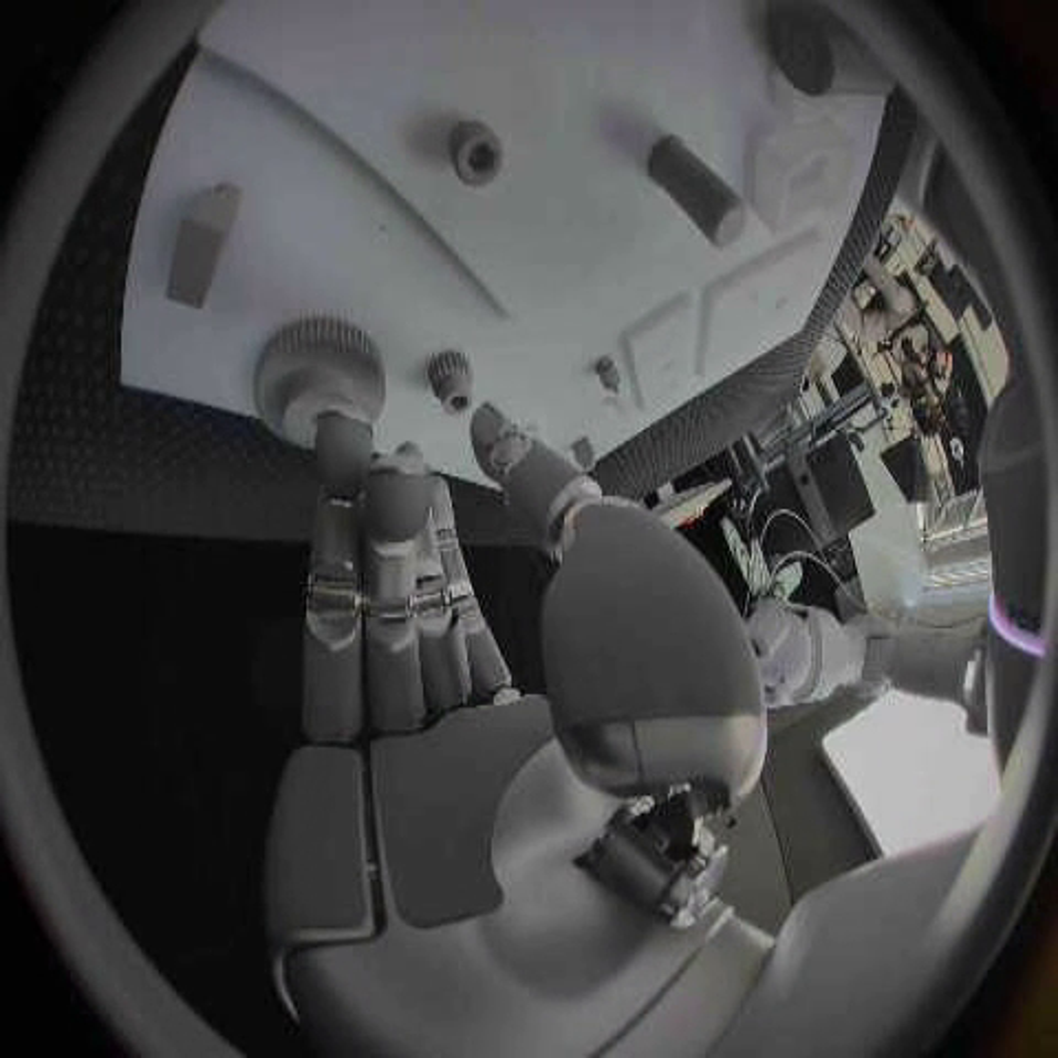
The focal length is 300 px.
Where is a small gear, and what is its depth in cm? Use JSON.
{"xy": [452, 382], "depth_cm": 13.1}
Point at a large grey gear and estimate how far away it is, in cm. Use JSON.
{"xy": [318, 371], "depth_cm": 9.3}
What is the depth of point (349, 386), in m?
0.105
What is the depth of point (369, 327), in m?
0.104
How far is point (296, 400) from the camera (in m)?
0.094
